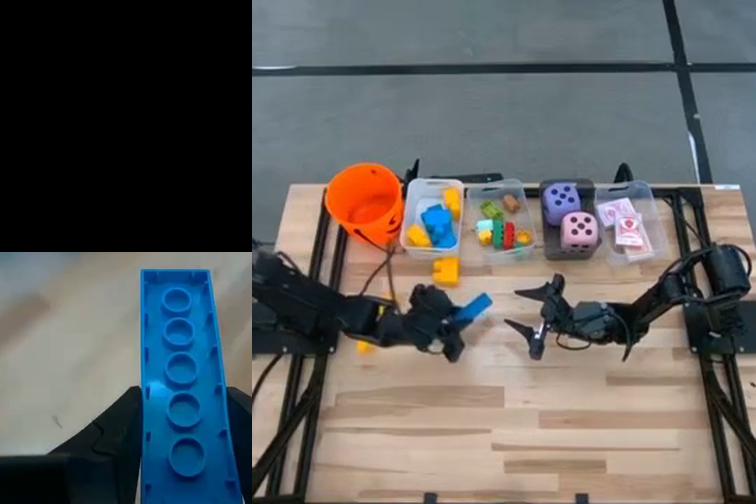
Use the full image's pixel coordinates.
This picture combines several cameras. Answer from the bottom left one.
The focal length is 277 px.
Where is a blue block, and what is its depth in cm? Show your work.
Position in the image: (182, 380)
Opposite edges: (141, 386), (225, 386)
Span in pixels = 225 - 141 = 84 px
True span ≈ 3.1 cm
Depth = focal length * true span / span in pixels = 277 * 3.1 / 84 = 10.2 cm
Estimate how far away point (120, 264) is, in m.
0.27
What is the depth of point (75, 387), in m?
0.19
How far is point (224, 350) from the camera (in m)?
0.23
